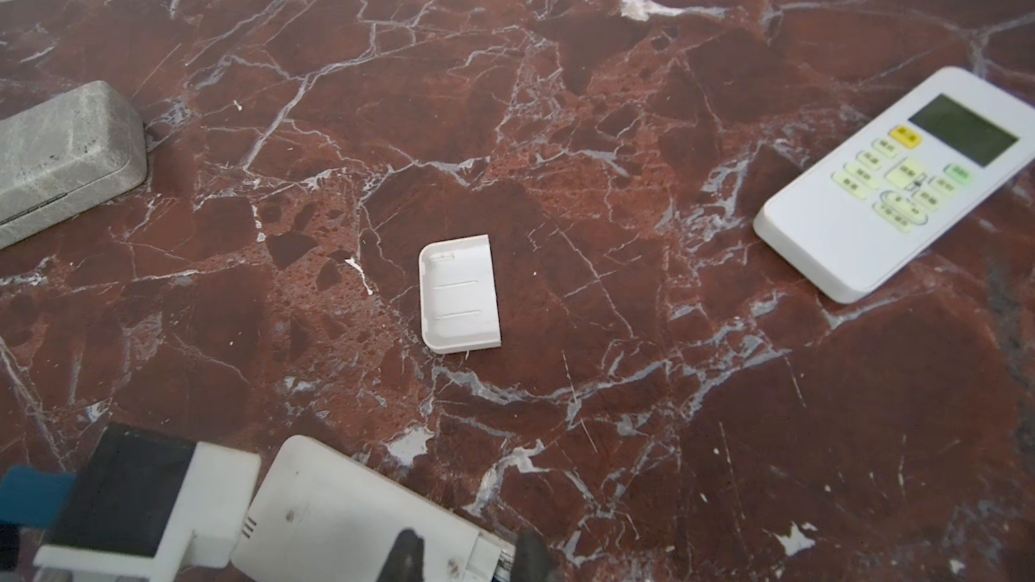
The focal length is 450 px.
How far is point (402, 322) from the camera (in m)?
0.23
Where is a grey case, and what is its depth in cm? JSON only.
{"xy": [57, 158], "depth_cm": 26.9}
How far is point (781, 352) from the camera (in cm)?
19.9
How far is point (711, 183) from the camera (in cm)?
23.7
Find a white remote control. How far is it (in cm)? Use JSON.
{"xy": [873, 202], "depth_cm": 20.2}
